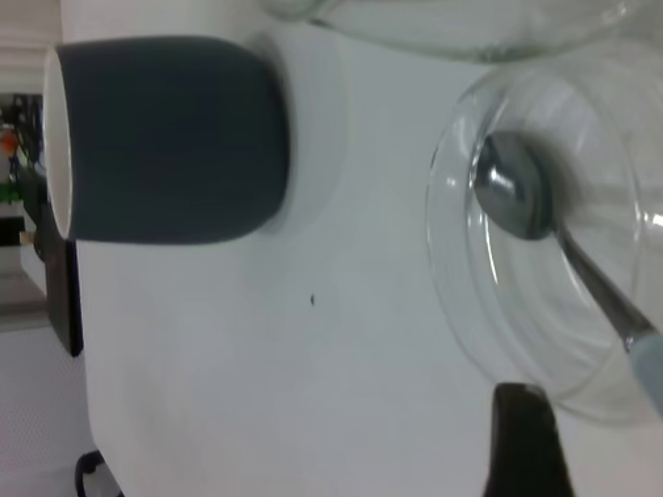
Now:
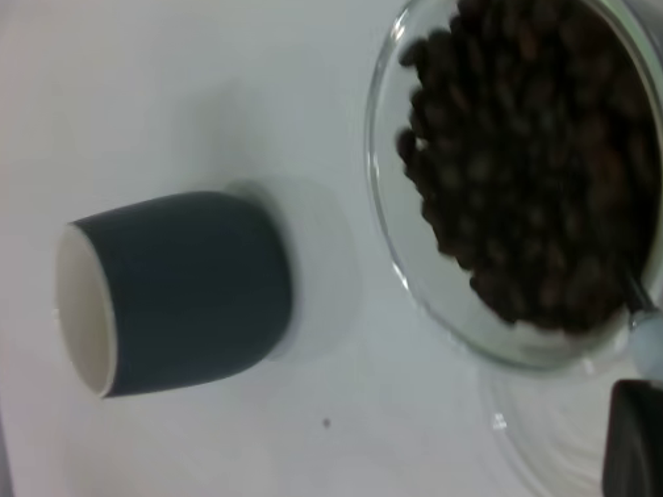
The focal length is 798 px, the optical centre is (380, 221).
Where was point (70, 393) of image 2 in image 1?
[129, 303]
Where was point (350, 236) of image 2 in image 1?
[342, 77]
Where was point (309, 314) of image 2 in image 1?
[304, 181]
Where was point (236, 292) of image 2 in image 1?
[217, 141]
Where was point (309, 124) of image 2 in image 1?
out of view
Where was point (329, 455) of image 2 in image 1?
[315, 344]
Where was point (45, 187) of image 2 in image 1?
hidden
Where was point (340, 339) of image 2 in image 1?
[328, 206]
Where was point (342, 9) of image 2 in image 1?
out of view
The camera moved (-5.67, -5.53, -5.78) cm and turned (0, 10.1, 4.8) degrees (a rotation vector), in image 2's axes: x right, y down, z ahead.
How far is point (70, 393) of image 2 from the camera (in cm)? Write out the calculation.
Match in image 1: (129, 303)
Lens distortion: small
With the camera's turn undone = (129, 303) rotated by (0, -10.1, -4.8) degrees = (-28, 338)
Parallax in x = -28 - 70 = -98 px
Pixels from centre = -28 - 380 = -408 px
Depth = (focal length * move right - pixels from centre * move ahead) / parallax = (798 * (-5.67) - (-408) * (-5.78)) / (-98) = (-4524.66 - 2358.24) / (-98) = -6882.9 / (-98) = 70.2 cm
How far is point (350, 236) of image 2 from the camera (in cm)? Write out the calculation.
Match in image 1: (342, 77)
Lens distortion: small
With the camera's turn undone = (342, 77) rotated by (0, -10.1, -4.8) degrees = (186, 83)
Parallax in x = 186 - 350 = -164 px
Pixels from centre = 186 - 380 = -194 px
Depth = (focal length * move right - pixels from centre * move ahead) / parallax = (798 * (-5.67) - (-194) * (-5.78)) / (-164) = (-4524.66 - 1121.32) / (-164) = -5645.98 / (-164) = 34.4 cm
